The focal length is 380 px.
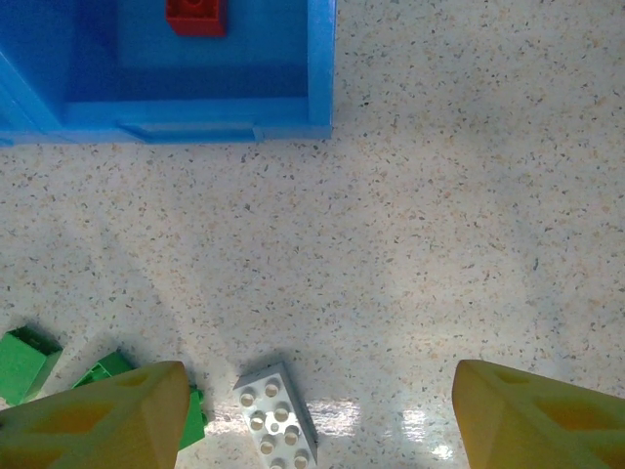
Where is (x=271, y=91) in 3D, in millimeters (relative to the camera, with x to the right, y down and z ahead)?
(-27, -95, 246)

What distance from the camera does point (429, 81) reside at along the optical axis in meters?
0.25

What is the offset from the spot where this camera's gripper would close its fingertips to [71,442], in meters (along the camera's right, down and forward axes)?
(-0.038, -0.003, -0.035)

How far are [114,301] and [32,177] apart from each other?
100mm

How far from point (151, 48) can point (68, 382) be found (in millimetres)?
230

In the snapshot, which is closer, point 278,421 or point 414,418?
point 278,421

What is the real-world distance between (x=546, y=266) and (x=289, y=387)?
0.604 ft

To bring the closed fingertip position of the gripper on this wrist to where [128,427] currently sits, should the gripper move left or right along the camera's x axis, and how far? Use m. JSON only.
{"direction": "left", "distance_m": 0.034}

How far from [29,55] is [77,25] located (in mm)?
42

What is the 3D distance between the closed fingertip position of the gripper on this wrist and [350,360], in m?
0.17

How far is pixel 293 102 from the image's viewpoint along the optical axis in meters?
0.19

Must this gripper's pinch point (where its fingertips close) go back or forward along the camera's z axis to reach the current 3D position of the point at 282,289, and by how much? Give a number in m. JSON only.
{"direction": "forward", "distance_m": 0.159}

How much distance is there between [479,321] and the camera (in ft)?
0.82

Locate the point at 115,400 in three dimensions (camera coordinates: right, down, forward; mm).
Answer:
(-37, 30, 70)

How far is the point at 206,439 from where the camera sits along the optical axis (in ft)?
0.84

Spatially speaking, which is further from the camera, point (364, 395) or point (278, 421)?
point (364, 395)

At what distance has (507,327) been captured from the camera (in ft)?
0.82

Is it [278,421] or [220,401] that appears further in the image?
[220,401]

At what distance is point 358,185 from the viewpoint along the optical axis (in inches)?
9.80

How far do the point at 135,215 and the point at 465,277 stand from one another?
0.22 metres

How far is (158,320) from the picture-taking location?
254 mm

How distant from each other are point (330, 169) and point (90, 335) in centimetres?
19.6

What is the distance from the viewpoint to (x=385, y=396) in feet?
0.83

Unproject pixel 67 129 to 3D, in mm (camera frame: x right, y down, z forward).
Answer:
(-128, -57, 196)

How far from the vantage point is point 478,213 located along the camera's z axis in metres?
0.25
